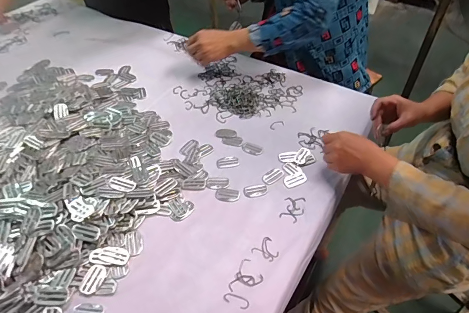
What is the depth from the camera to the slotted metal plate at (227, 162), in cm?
69.0
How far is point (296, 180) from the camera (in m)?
0.66
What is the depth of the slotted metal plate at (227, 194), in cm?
63.6
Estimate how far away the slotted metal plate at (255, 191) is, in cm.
64.4
